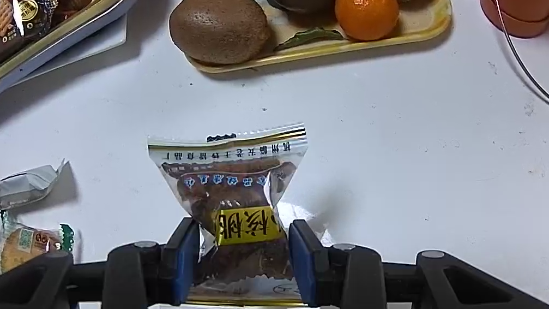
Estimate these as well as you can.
depth from camera, the fruit tray near (426, 16) vs the yellow label near (241, 225): farther
In the photo, the yellow label near (241, 225) appears, relative to the fruit tray near (426, 16), more to the left.
the on-screen vertical direction for getting the yellow label near (241, 225) to the fruit tray near (426, 16) is up
